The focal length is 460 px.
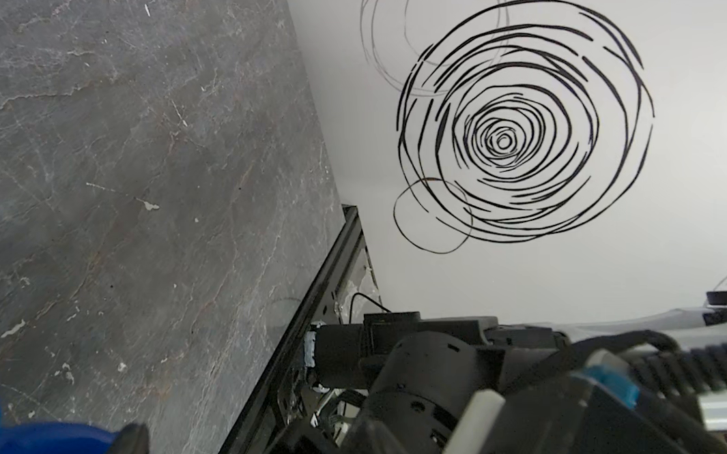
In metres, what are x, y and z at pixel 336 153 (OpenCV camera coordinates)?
(-0.048, -0.113, 0.751)

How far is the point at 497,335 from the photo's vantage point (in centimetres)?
29.1

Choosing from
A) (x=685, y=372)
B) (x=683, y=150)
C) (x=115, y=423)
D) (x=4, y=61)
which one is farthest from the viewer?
(x=683, y=150)

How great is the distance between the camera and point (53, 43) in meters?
0.234

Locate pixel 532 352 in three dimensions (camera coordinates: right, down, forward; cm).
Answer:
(6.9, 4.9, 22.9)

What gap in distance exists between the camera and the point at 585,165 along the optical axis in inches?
27.84

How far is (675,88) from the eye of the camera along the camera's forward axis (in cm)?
65.5

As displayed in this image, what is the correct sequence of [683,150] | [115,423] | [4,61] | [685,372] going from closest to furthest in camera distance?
1. [685,372]
2. [4,61]
3. [115,423]
4. [683,150]

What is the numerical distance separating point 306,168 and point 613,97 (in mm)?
401

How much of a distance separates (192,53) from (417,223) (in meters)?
0.486

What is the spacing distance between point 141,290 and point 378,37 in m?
0.519

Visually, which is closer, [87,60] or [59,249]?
[59,249]

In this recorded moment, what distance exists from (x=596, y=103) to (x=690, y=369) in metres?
0.603

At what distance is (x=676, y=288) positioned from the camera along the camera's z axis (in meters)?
0.757

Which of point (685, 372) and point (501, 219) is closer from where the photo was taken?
point (685, 372)

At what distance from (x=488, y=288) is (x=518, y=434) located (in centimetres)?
71.4

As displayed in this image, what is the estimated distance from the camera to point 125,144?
28.7cm

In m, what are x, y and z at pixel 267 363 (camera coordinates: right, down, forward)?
(-0.096, 0.124, 0.451)

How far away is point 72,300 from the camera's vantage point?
23.6cm

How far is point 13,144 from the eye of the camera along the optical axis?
0.205m

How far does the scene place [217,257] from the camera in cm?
38.2

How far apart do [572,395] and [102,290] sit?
0.248 metres

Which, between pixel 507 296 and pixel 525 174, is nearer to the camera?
pixel 525 174
